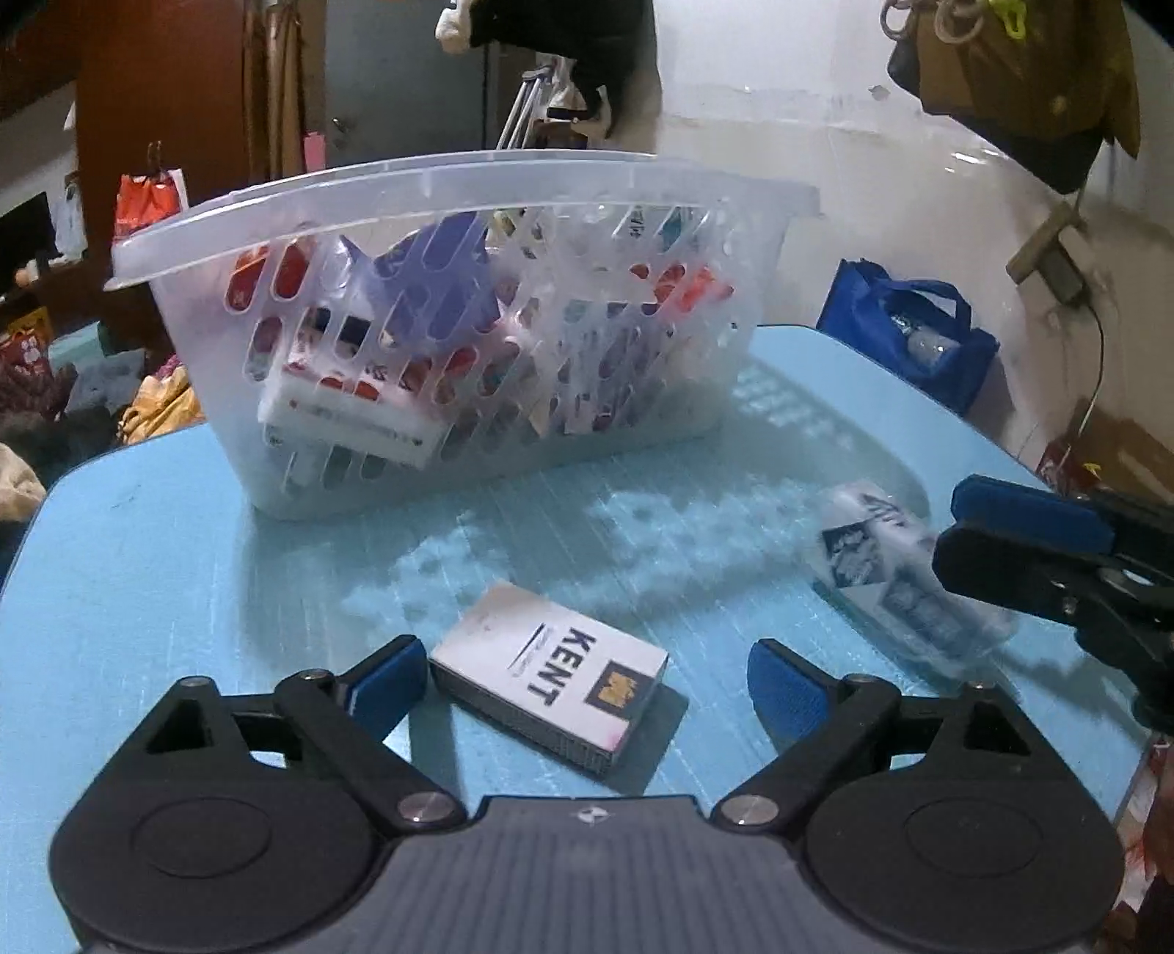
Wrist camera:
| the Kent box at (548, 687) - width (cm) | 3.8 |
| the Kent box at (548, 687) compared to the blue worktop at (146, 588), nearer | Kent box |
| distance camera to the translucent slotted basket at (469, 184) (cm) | 13.2 |
